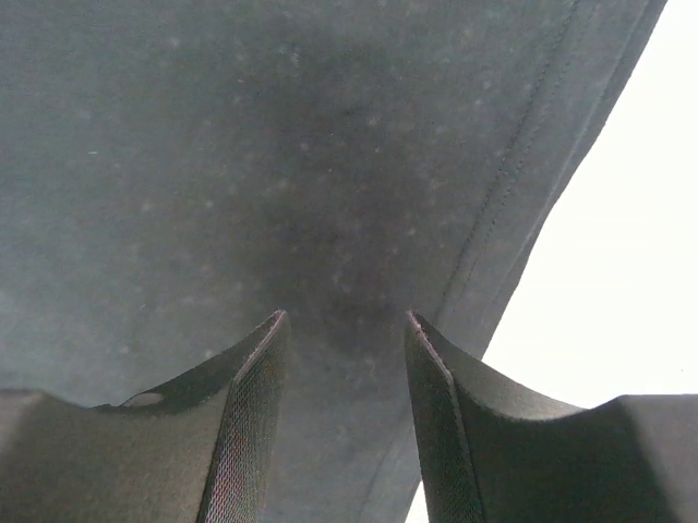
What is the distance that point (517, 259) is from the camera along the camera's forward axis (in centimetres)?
16.2

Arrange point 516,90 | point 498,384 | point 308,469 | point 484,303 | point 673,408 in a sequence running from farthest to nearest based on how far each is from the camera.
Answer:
point 308,469, point 484,303, point 516,90, point 498,384, point 673,408

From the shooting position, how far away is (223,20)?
136 millimetres

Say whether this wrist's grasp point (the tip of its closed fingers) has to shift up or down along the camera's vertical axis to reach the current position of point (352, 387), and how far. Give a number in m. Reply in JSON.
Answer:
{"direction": "down", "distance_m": 0.033}

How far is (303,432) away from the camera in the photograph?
191 millimetres

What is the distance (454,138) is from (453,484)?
0.362 feet

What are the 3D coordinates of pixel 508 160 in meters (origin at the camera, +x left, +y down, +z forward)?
(-0.056, -0.037, 0.149)

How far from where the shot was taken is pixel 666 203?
6.03 inches

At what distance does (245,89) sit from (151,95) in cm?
3.3

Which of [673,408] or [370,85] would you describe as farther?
[370,85]

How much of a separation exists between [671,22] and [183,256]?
0.18 metres

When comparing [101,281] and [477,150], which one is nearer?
[477,150]

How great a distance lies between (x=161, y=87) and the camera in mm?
144

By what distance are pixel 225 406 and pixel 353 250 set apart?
0.314ft

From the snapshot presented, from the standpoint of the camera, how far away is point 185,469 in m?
0.06

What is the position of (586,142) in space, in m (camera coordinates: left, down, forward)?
(-0.082, -0.043, 0.146)

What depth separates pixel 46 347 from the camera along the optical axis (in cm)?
18.0

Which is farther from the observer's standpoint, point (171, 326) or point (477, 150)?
point (171, 326)

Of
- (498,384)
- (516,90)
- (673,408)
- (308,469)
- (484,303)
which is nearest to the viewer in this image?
(673,408)

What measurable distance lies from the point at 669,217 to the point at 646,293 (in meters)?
0.03

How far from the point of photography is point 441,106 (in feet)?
0.47

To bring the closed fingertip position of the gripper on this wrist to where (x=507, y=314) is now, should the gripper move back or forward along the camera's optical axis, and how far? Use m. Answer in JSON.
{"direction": "forward", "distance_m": 0.021}

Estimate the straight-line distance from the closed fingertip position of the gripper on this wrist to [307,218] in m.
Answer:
0.04

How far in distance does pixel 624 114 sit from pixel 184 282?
170mm

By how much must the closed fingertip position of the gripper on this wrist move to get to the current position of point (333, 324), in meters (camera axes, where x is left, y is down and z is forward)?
(0.005, 0.004, 0.024)

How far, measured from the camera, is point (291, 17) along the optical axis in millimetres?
136

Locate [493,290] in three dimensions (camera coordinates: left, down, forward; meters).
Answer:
(-0.056, 0.009, 0.167)
